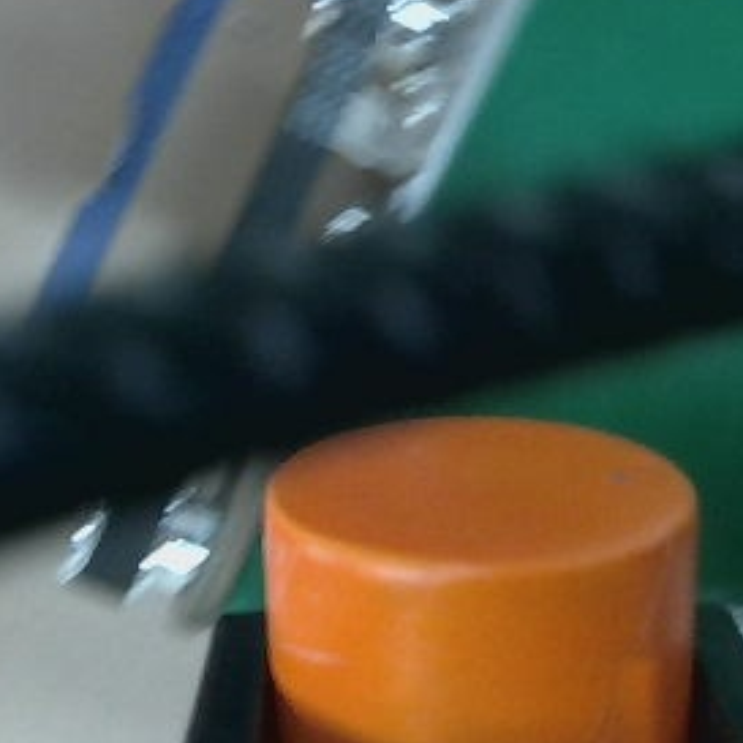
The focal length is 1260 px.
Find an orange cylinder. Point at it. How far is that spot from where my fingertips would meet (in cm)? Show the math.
Where the fingertips would meet: at (467, 680), depth ≈ 16.0 cm
Orange cylinder: at (480, 578), depth ≈ 11.3 cm
Ahead = object depth − fingertip depth = 11.3 − 16.0 = -4.7 cm
Right of the fingertips ≈ -0.2 cm
Down from the fingertips ≈ -2.6 cm
Distance = √(ahead² + right² + down²) = √((-4.7)² + (-0.2)² + (-2.6)²) = 5.4 cm
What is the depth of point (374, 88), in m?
0.236
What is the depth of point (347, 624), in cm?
11.7
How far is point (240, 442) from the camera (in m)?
0.220
